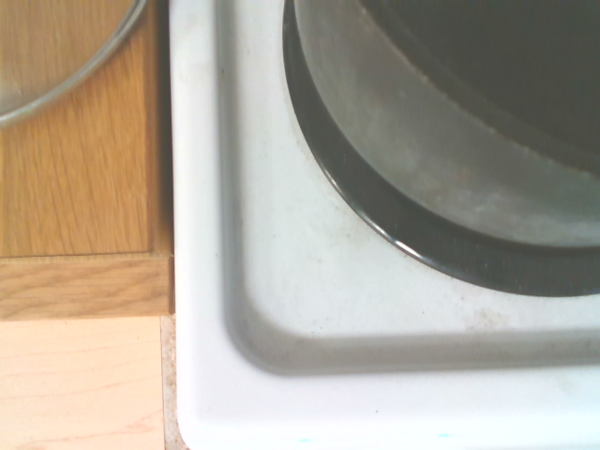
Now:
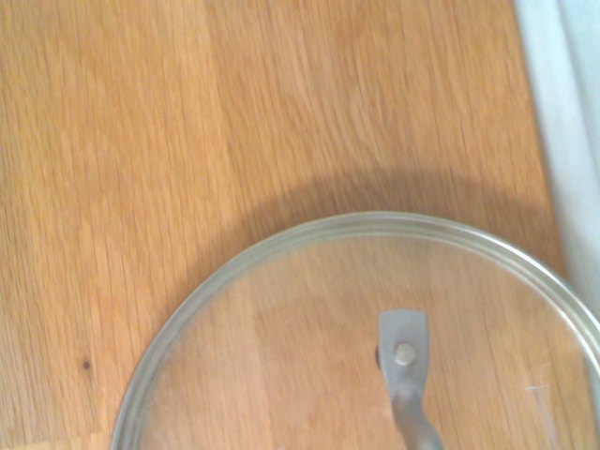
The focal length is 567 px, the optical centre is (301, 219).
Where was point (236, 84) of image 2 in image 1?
out of view
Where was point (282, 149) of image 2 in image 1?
out of view
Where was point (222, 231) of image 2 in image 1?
out of view
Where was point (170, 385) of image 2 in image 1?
out of view
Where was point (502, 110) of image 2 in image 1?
out of view
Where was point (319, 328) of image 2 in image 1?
out of view
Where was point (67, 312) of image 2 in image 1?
out of view
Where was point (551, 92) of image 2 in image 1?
out of view
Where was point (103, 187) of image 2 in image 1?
out of view
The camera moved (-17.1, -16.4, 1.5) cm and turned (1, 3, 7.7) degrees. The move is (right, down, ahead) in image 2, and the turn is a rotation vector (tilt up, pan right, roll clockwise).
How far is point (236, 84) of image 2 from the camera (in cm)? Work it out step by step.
Match in image 1: out of view, so can't triangulate
Depth by eye ≈ 18.4 cm
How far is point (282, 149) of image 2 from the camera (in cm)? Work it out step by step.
Match in image 1: out of view, so can't triangulate
Depth by eye ≈ 18.3 cm
